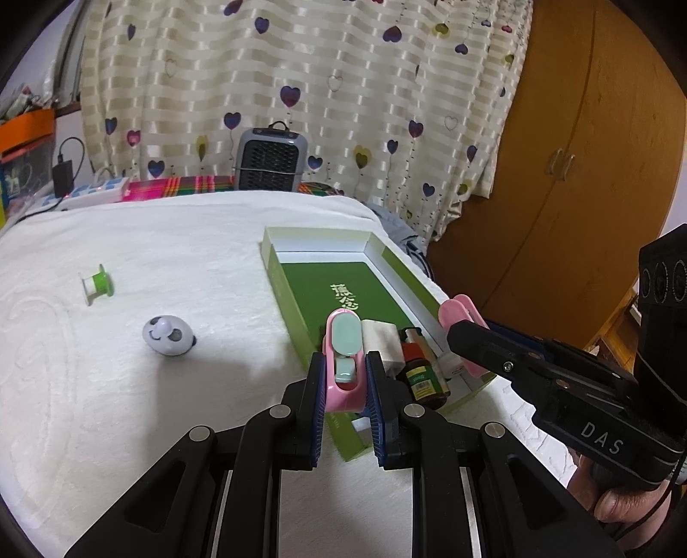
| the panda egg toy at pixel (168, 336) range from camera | 16 cm |
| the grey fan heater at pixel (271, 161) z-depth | 39 cm |
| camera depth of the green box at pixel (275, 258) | 24 cm |
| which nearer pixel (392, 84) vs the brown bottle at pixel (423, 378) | The brown bottle at pixel (423, 378) |
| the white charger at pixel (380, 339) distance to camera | 20 cm |
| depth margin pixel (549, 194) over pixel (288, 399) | 53 cm |
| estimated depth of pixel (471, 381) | 22 cm |
